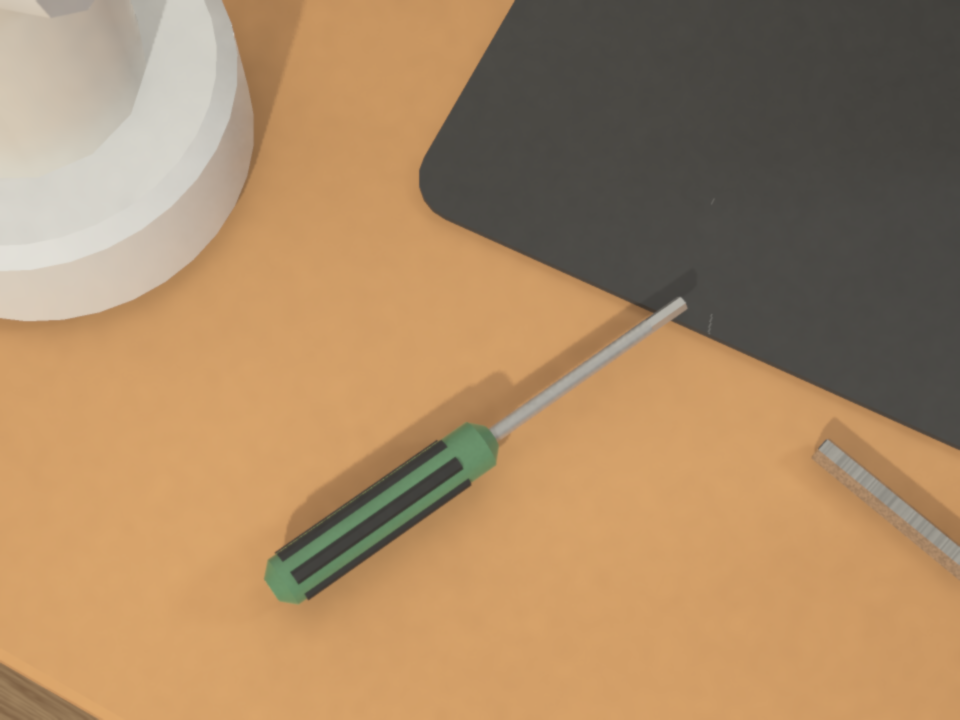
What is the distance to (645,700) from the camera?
0.332 metres

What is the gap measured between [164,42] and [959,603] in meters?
0.212

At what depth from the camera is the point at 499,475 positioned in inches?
13.77

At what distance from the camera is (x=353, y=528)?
0.331 meters

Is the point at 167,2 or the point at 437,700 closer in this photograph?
the point at 437,700

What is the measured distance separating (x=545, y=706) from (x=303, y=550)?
0.060 meters

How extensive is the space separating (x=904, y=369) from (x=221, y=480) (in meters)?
0.155

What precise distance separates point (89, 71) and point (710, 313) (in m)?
0.146

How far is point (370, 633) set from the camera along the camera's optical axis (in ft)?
1.106

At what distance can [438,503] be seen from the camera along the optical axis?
33.7cm

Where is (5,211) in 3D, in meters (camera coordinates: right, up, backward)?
(-0.101, 0.031, -0.335)

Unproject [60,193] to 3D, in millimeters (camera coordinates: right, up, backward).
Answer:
(-89, 35, -337)

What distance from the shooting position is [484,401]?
35.6 centimetres

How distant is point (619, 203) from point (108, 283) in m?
0.119

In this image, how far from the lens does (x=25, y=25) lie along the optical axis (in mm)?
294

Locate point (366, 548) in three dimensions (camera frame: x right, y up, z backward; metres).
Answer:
(-0.024, -0.040, -0.332)

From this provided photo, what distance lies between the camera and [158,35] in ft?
1.151

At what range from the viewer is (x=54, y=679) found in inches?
13.14

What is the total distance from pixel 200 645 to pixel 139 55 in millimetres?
127
